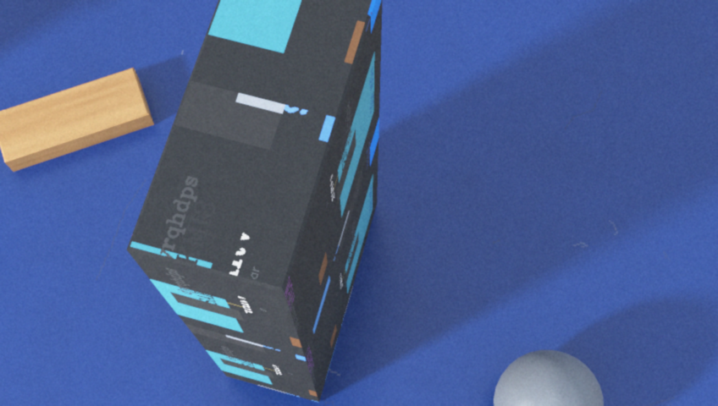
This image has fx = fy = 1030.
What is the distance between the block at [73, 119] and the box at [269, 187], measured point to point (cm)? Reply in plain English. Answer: The block at [73, 119] and the box at [269, 187] are 21 cm apart.
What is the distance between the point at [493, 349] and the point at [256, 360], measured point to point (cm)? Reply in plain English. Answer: The point at [493, 349] and the point at [256, 360] are 11 cm apart.
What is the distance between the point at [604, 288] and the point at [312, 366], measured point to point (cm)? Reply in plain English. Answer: The point at [604, 288] and the point at [312, 366] are 14 cm apart.
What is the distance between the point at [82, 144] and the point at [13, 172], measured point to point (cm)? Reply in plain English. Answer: The point at [82, 144] and the point at [13, 172] are 3 cm apart.
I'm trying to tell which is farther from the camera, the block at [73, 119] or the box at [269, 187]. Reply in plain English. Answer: Between the block at [73, 119] and the box at [269, 187], the object deeper in the scene is the block.
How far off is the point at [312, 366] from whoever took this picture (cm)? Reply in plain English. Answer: From the viewpoint of this photo, the point at [312, 366] is 34 cm away.
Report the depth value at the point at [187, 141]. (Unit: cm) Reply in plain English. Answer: In camera coordinates, the point at [187, 141] has a depth of 24 cm.
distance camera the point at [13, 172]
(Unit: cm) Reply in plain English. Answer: In camera coordinates, the point at [13, 172] has a depth of 43 cm.
